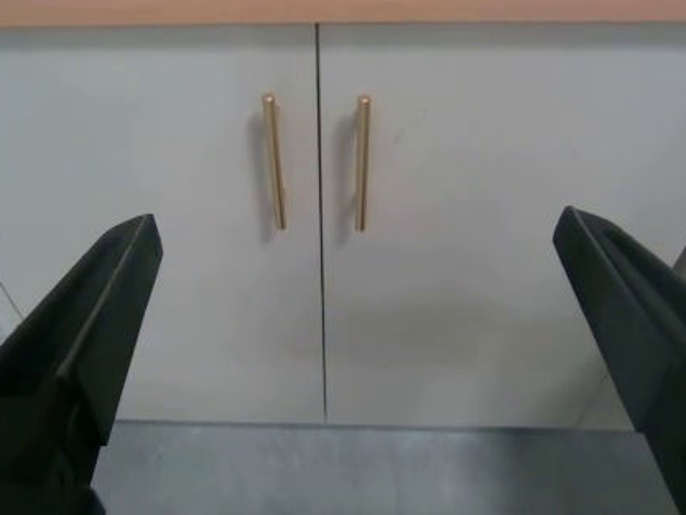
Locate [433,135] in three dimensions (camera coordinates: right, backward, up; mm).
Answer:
(80, -480, 110)

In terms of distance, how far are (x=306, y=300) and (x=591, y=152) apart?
0.345 metres

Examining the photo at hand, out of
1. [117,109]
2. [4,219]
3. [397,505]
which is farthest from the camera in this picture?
[397,505]

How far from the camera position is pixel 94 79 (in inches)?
17.11

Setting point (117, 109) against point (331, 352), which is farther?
point (331, 352)

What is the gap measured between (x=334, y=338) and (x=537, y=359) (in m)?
0.280

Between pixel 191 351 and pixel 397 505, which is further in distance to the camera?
pixel 397 505

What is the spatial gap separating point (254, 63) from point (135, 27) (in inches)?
3.73

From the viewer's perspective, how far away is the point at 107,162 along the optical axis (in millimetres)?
495

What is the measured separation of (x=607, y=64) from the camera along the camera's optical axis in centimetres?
43.3

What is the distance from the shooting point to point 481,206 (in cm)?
54.2

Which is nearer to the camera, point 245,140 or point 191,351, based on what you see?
point 245,140

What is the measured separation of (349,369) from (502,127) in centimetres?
41.2

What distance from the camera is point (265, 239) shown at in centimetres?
57.1

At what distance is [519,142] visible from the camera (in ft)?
1.598

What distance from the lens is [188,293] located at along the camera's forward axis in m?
0.634

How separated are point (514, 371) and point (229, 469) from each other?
0.508m

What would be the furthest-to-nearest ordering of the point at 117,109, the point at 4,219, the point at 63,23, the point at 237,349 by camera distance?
the point at 237,349 > the point at 4,219 > the point at 117,109 > the point at 63,23

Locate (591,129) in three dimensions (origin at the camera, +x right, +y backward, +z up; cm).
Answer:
(22.0, -47.9, 11.4)

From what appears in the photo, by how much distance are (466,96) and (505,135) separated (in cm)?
5.9

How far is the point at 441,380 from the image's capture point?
777 mm

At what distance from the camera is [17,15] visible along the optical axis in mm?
392

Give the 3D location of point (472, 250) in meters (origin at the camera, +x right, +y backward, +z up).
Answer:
(0.140, -0.588, 0.008)
